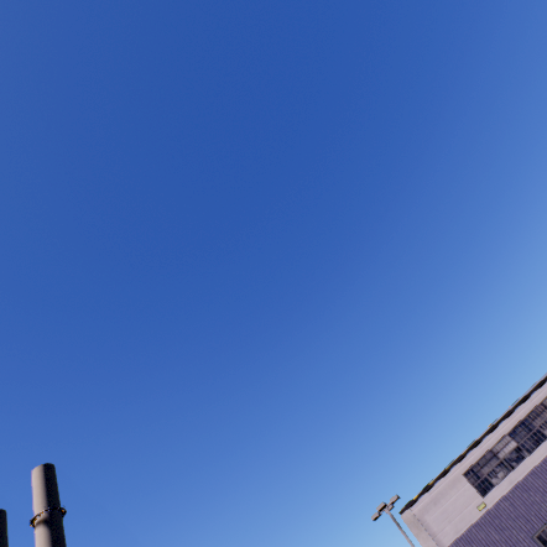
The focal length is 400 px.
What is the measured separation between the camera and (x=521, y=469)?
19.5m

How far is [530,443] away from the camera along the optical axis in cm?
1998

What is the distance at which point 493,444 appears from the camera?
68.1 ft

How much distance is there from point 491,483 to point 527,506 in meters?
1.87

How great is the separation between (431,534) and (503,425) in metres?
7.18

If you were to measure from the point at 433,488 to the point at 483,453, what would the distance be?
135 inches

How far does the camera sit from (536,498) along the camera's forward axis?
1857cm

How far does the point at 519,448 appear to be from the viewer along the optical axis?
20136mm

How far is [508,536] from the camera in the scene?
60.3ft

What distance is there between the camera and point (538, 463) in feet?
63.1

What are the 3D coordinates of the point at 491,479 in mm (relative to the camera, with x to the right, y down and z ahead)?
(12022, 11376, 20083)

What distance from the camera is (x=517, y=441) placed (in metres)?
20.3

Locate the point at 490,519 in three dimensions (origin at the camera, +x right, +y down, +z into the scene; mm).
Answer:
(11440, 12958, 19120)

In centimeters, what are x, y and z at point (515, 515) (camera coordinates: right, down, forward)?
(1249, 1252, 1866)

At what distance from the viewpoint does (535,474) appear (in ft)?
62.6
